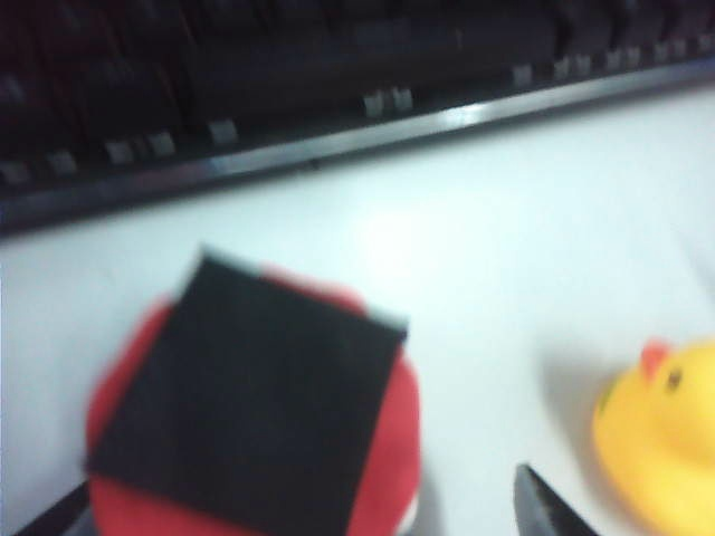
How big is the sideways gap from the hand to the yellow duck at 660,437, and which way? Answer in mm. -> I'd say 75 millimetres right.
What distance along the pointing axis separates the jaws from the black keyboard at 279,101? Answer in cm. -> The black keyboard at 279,101: 7.2 centimetres.
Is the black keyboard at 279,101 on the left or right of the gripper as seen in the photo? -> Left for the black keyboard at 279,101.
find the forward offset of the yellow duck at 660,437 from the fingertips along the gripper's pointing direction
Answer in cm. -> Around 1.8 centimetres to go.
